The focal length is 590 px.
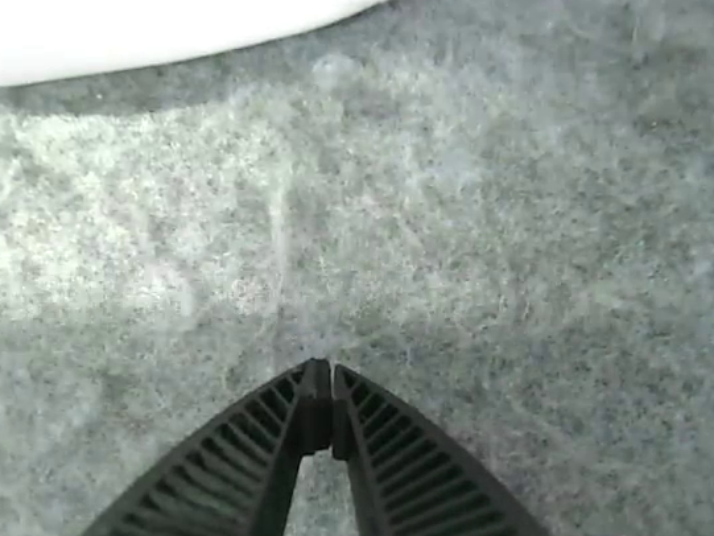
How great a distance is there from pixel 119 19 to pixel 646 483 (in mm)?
158

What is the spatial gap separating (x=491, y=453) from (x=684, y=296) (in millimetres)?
57

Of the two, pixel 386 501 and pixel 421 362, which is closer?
pixel 386 501

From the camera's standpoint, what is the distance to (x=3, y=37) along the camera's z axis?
0.460 feet

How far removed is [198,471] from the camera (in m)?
0.093

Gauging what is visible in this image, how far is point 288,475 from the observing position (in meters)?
0.107

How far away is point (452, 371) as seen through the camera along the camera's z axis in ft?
0.445

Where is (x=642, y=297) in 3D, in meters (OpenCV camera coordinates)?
(0.065, 0.007, 0.135)

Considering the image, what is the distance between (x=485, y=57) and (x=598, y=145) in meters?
0.034

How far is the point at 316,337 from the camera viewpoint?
0.139 metres

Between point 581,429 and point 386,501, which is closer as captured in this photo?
point 386,501

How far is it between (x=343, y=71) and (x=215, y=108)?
0.106 ft

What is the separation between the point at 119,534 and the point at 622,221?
0.390 ft

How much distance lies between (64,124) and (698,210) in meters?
0.152

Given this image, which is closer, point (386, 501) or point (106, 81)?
point (386, 501)

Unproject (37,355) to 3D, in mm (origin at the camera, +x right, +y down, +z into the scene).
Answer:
(-75, 21, 142)

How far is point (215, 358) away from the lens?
14.0 centimetres

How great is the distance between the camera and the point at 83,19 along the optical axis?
0.455ft

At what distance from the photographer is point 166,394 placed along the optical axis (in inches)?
5.49

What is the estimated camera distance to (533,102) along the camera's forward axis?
14.2 cm

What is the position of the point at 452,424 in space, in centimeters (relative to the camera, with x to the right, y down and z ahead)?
(2.2, 3.6, 13.4)
